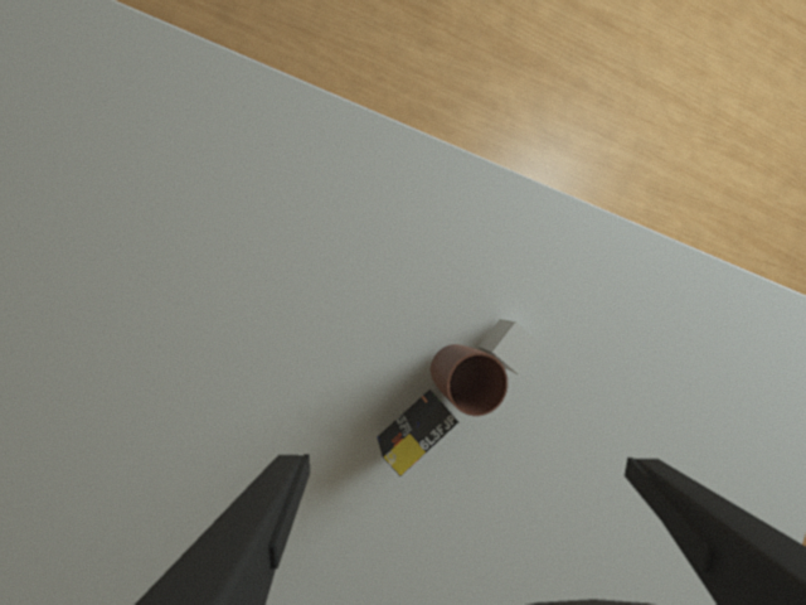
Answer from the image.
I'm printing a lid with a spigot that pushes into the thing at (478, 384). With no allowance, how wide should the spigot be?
1.8 in
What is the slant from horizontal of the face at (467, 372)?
0°
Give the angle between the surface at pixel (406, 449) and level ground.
0°
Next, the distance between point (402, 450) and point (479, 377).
3.7 in
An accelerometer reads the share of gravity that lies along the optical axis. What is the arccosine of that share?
10°
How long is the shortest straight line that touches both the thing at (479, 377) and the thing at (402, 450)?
0.2 in
